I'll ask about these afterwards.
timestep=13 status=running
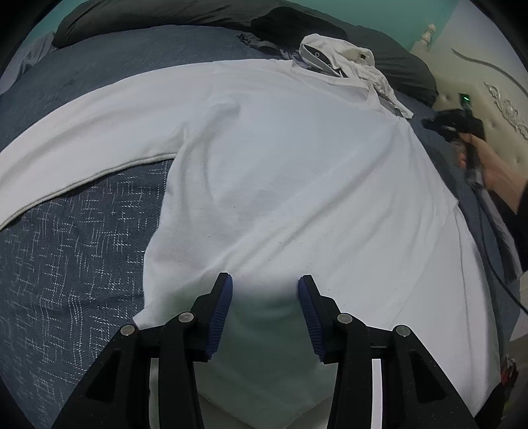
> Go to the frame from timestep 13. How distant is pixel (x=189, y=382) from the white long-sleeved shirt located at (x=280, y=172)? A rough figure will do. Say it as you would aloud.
one hundred fifty-one millimetres
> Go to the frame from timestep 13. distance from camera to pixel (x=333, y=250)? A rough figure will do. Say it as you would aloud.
one hundred forty millimetres
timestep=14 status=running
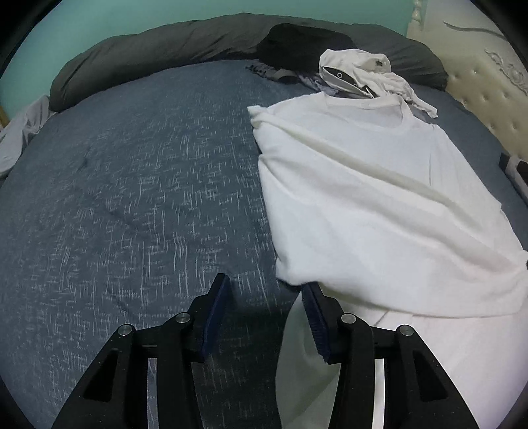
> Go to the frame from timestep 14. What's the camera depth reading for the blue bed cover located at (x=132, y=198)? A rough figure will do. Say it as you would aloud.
one hundred seventy-five millimetres
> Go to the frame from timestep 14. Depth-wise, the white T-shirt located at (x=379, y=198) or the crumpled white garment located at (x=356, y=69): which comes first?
the white T-shirt
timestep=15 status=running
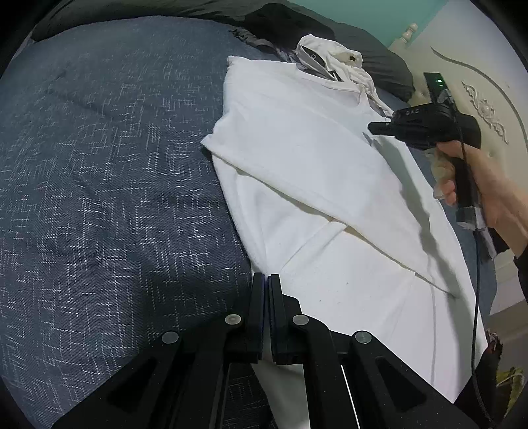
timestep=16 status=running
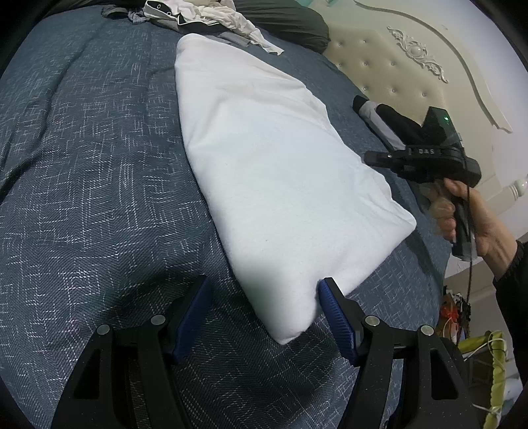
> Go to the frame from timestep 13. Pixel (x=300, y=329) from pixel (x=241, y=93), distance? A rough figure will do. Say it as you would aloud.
two hundred forty-one millimetres
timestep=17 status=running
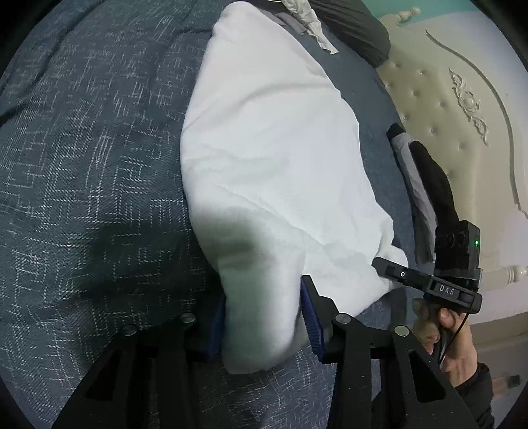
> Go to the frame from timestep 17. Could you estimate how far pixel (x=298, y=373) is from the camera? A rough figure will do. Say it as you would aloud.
one hundred forty-seven millimetres
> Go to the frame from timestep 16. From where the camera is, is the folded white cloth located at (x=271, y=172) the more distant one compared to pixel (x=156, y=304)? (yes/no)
yes
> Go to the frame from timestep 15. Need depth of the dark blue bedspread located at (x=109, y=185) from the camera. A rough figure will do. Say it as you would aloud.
one hundred three millimetres
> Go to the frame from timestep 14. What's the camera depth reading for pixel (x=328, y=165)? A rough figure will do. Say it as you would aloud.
one hundred eighty millimetres
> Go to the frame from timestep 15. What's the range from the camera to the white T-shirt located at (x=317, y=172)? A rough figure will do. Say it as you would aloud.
one hundred eighty-two millimetres
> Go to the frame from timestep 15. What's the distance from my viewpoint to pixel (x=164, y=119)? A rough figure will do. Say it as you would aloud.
one hundred forty-three millimetres
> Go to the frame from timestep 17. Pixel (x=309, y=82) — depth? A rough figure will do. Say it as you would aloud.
two hundred twenty millimetres
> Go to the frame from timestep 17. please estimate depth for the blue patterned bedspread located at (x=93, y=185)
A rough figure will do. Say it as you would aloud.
eighty-nine millimetres
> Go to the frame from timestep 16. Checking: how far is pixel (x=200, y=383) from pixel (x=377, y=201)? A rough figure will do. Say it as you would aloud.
two hundred twenty-five millimetres
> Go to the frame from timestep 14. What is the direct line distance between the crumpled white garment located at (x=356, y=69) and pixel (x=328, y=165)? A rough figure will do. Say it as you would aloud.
three hundred sixty-five millimetres
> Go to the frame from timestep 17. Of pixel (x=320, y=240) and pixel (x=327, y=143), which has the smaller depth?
pixel (x=320, y=240)
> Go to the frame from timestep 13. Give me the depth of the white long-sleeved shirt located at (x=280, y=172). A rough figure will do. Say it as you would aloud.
one hundred sixty millimetres
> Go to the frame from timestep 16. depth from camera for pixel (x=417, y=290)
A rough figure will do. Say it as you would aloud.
two hundred eighteen millimetres
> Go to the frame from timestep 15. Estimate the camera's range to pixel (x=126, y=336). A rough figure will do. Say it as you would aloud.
seventy-eight millimetres
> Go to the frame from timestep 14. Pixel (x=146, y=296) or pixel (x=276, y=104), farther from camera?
pixel (x=276, y=104)
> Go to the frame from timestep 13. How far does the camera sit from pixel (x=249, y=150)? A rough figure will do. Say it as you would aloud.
one hundred sixty millimetres
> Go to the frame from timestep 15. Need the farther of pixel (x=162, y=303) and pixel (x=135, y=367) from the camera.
pixel (x=162, y=303)
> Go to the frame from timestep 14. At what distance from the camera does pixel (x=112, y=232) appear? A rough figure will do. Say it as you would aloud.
one hundred fifty-one millimetres
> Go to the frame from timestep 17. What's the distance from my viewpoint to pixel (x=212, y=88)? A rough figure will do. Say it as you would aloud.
one hundred forty-seven millimetres
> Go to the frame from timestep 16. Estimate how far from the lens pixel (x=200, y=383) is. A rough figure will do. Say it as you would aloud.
eighty-five millimetres
